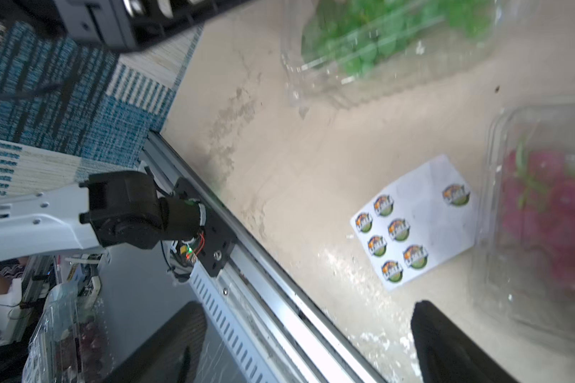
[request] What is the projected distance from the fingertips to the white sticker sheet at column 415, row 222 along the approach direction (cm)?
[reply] 12.9
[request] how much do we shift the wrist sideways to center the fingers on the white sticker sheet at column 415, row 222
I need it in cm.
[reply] right by 10.1
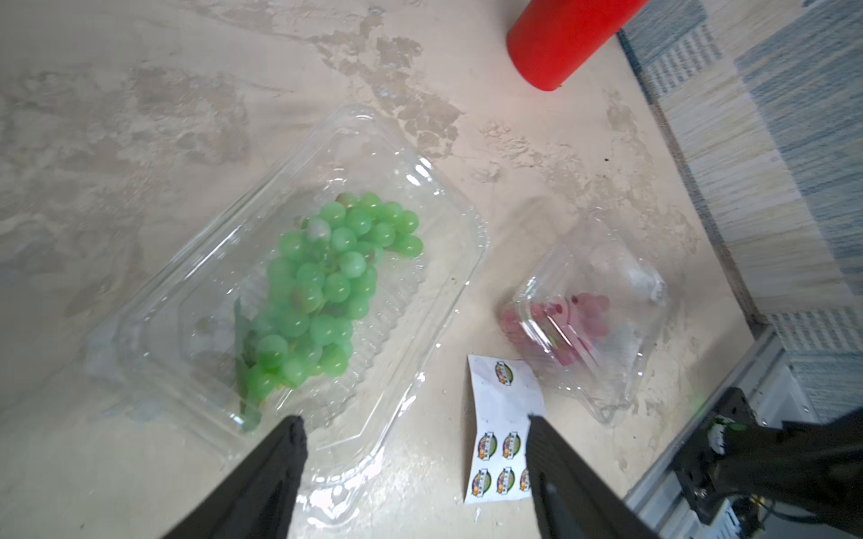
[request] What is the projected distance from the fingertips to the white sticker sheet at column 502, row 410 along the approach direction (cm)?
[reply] 12.7
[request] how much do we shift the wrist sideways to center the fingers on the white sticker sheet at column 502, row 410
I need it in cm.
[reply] right by 7.8
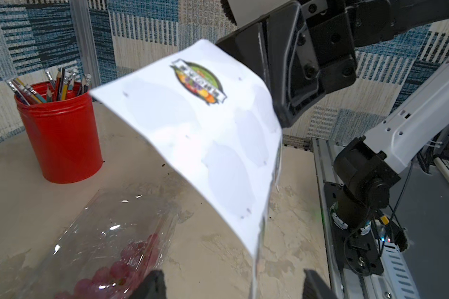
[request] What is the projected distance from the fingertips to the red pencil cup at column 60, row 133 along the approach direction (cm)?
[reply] 31.1
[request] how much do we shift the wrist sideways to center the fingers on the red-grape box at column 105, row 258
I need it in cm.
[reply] left by 18.5
